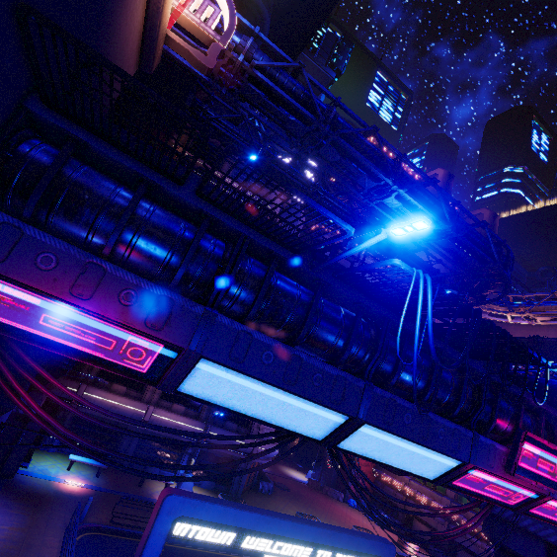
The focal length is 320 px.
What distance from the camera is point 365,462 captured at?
137 ft

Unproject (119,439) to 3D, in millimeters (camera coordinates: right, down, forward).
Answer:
(-12087, 12193, 23690)

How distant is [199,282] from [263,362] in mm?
2411

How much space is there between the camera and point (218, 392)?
7707 millimetres

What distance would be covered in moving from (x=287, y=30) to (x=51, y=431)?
70.4 m

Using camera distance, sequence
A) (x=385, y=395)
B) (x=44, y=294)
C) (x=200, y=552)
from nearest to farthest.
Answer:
(x=44, y=294) → (x=385, y=395) → (x=200, y=552)

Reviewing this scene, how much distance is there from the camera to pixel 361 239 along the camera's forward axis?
279 inches

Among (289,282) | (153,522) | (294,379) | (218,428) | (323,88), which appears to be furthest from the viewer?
(218,428)

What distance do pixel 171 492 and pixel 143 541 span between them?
2.38 feet

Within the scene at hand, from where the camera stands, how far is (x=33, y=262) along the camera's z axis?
556cm

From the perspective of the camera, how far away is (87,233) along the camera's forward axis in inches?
251

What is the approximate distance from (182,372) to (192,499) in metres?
2.54

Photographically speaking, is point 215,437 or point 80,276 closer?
point 80,276

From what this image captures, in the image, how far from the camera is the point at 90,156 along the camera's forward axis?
265 inches

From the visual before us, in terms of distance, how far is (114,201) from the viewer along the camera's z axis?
21.2 feet

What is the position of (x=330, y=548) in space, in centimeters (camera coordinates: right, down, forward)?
(99, 522, 630)

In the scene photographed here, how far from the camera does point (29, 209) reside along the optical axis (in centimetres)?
573

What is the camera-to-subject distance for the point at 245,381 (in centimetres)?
758

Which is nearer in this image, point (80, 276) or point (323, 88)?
point (80, 276)

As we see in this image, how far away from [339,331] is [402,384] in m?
3.12

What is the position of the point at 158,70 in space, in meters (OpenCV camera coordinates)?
(-6.93, -11.99, 17.62)

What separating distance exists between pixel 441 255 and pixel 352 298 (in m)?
16.1

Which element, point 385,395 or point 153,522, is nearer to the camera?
point 153,522
